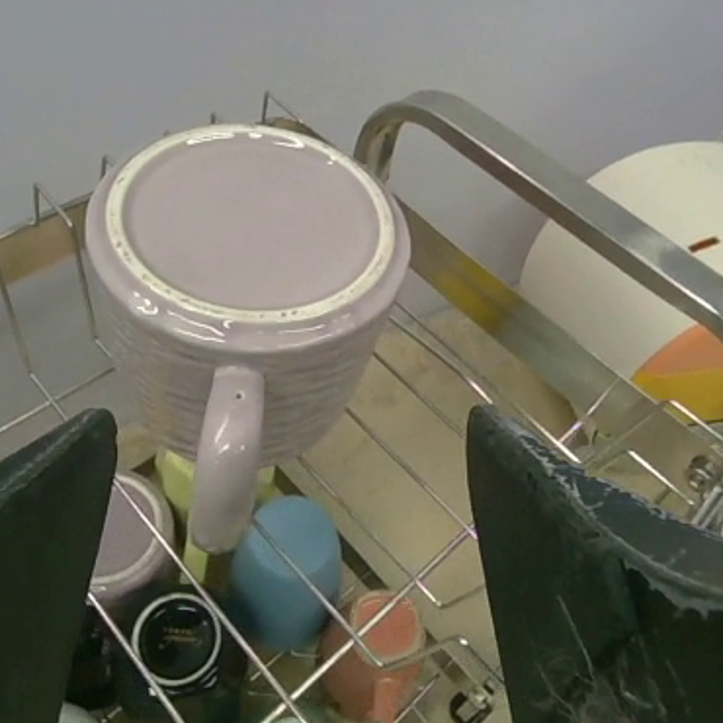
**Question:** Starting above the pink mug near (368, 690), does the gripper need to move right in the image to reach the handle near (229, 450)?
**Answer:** no

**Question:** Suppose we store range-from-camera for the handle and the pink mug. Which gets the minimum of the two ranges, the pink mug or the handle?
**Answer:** the handle

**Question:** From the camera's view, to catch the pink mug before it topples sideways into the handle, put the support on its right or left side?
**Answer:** left

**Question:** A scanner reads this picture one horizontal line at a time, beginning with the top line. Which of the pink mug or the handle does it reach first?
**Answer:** the handle

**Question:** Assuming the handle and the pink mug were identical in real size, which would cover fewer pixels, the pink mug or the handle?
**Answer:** the pink mug

